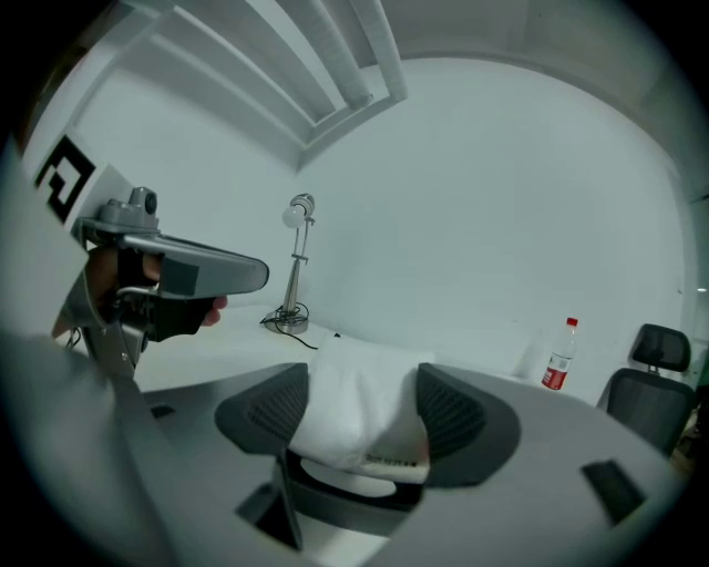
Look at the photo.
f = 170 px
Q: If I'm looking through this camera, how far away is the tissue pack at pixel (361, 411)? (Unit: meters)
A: It's roughly 0.076 m from the lens.
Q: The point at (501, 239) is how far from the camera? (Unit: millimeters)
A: Approximately 414 mm.
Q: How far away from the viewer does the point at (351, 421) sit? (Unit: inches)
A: The camera is 2.9 in from the point at (351, 421).
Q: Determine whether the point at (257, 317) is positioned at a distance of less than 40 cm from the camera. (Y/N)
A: N
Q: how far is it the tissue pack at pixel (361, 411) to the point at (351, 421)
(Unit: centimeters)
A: The distance is about 0.8 cm.
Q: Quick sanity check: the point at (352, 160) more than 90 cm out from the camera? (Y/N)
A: N
